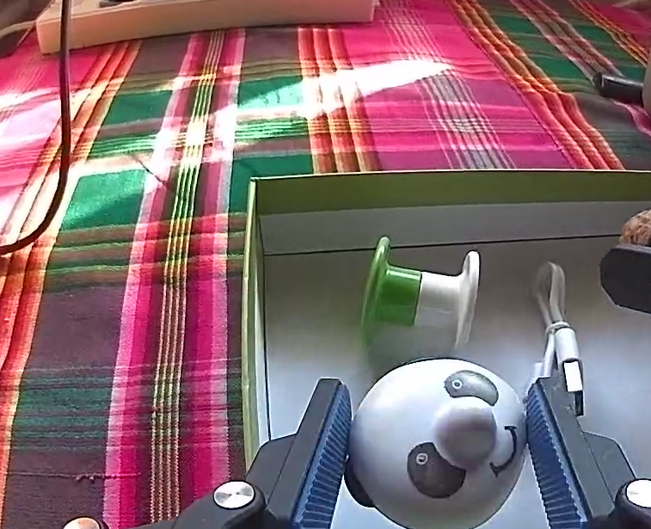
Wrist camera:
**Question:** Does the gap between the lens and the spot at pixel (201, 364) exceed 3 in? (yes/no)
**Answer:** Yes

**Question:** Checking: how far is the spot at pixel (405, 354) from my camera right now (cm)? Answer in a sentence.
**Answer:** The spot at pixel (405, 354) appears at a camera distance of 16.3 cm.

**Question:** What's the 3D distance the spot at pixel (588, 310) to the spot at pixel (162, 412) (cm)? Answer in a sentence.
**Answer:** The straight-line distance between the spot at pixel (588, 310) and the spot at pixel (162, 412) is 14.9 cm.

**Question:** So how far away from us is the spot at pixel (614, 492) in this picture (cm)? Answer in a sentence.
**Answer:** The spot at pixel (614, 492) lies at roughly 7.0 cm from the camera.

